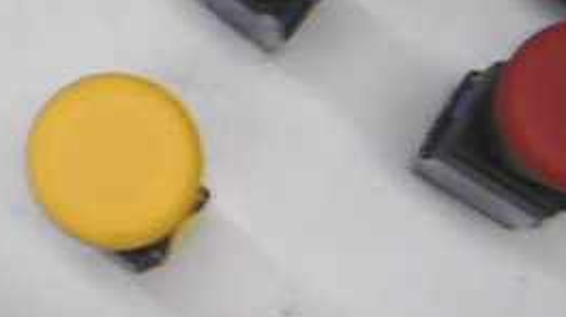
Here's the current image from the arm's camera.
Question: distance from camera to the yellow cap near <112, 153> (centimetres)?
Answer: 22.3 cm

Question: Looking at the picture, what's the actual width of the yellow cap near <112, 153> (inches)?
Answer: 1.5 in

